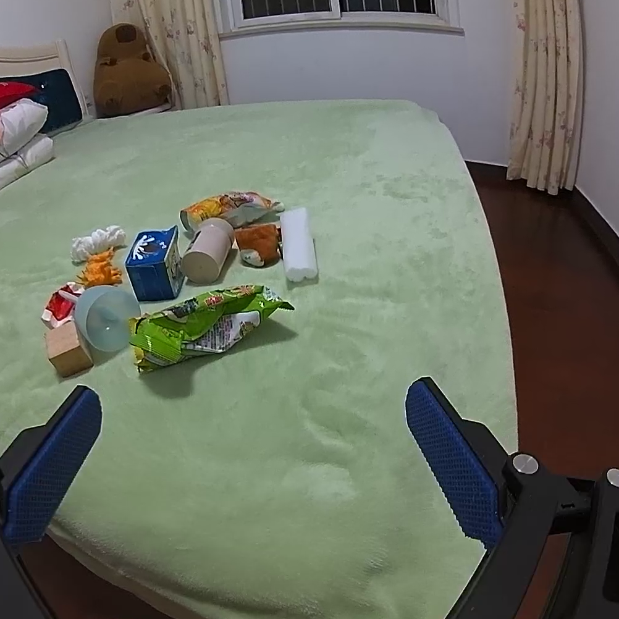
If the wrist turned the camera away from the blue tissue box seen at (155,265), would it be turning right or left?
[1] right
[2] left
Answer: 1
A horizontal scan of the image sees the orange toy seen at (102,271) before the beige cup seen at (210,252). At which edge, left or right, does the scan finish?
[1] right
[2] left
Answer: 1
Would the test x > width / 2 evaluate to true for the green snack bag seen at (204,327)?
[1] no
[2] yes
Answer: 1
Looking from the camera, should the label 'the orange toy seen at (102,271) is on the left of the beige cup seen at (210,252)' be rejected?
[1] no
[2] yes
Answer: 1
